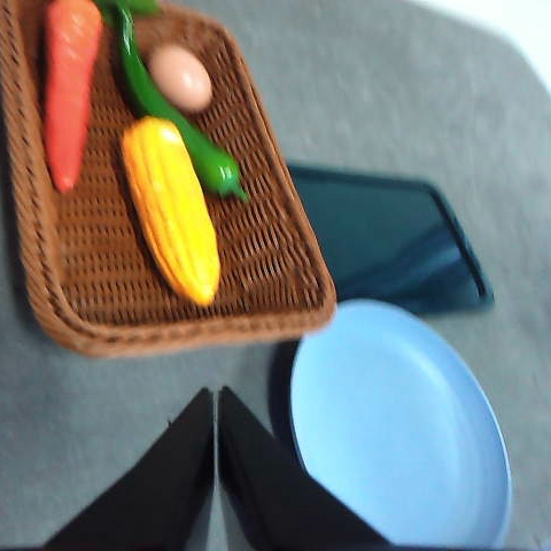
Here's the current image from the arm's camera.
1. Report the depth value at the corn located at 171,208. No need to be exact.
0.33 m
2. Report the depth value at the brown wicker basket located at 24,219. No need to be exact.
0.27 m
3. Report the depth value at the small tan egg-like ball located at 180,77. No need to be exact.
0.42 m
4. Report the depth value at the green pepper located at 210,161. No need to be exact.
0.39 m
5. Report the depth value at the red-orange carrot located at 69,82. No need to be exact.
0.35 m
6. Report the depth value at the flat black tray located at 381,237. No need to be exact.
0.51 m
